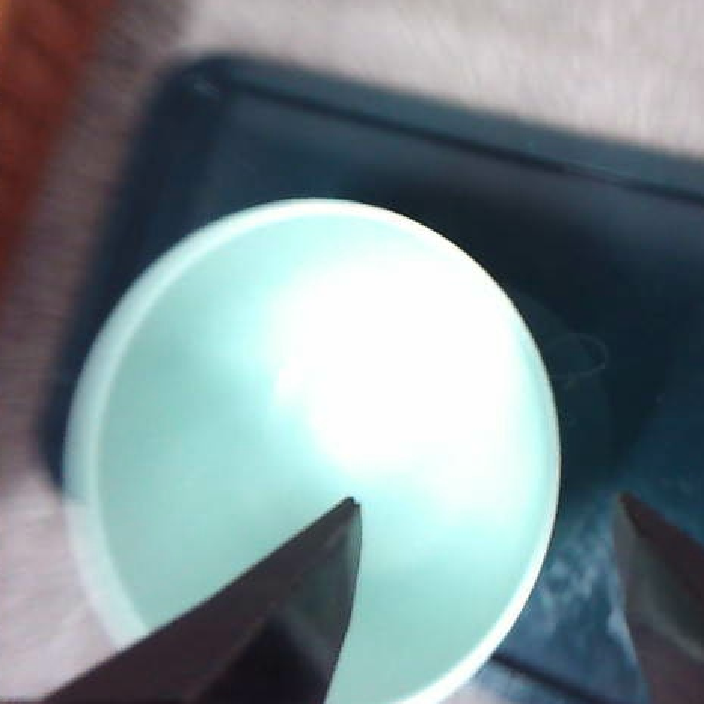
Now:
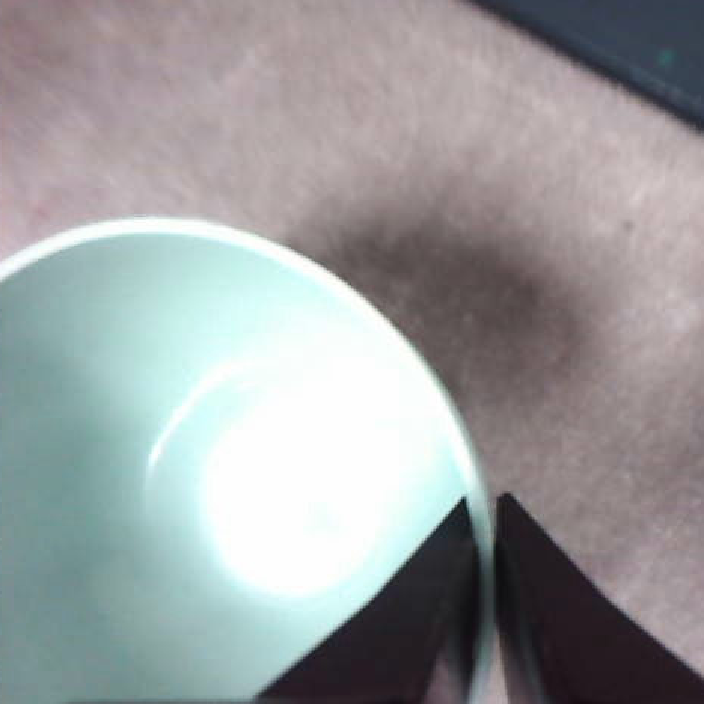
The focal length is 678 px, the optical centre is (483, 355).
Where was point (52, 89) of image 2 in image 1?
out of view
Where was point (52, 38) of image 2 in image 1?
out of view
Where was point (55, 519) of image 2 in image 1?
out of view
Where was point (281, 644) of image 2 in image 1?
out of view
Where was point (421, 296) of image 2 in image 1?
out of view
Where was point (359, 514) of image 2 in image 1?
out of view
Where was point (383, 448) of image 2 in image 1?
out of view
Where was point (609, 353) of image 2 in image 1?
out of view
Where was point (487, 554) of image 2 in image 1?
on the gripper
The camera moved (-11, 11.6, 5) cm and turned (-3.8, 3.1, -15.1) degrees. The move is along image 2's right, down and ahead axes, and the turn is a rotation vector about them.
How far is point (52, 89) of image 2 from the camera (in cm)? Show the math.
In image 1: out of view, so can't triangulate
Depth ≈ 19.4 cm
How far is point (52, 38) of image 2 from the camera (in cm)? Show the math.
In image 1: out of view, so can't triangulate
Depth ≈ 19.5 cm
